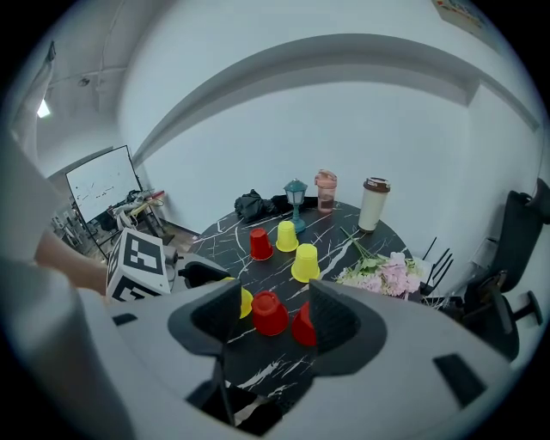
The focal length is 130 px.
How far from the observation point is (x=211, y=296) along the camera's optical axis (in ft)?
0.206

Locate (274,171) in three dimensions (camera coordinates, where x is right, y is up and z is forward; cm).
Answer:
(0.2, 29.1, 77.4)

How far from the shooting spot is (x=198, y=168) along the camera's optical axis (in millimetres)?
1060

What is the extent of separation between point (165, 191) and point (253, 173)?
1.731 metres

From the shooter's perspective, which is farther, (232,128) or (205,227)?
(205,227)

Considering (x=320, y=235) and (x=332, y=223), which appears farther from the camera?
(x=332, y=223)

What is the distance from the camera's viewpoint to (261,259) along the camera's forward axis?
0.380 metres

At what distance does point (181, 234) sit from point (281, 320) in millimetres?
2320

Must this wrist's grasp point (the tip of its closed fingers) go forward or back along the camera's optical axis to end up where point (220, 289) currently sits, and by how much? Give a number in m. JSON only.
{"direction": "back", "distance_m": 0.033}

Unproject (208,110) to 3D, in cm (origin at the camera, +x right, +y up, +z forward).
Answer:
(-47.9, 78.8, 72.2)

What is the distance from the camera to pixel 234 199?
1.054m

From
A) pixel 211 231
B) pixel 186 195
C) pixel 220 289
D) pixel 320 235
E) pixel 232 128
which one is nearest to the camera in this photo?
pixel 220 289

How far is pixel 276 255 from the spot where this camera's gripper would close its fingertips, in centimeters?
29.0

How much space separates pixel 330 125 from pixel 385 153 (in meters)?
0.298

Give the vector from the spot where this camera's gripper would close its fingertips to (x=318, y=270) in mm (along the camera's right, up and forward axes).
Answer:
(119, -79, 200)

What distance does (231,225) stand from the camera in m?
0.570

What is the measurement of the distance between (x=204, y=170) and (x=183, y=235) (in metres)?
1.403

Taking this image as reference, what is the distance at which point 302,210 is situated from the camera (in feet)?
2.046

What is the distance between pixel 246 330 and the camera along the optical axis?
0.696 feet

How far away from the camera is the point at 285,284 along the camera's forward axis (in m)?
0.302

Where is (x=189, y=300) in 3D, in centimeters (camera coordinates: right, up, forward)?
(-4.3, -4.2, 5.2)

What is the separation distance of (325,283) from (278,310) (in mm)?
151

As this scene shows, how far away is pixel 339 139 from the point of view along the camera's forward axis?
535 mm

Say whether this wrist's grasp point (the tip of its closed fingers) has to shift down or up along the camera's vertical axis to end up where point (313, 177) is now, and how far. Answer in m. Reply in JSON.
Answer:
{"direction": "up", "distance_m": 0.282}

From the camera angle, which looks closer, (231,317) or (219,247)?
(231,317)

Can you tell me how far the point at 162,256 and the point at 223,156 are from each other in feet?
3.047

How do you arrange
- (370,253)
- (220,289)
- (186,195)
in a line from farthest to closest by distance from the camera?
(186,195), (370,253), (220,289)
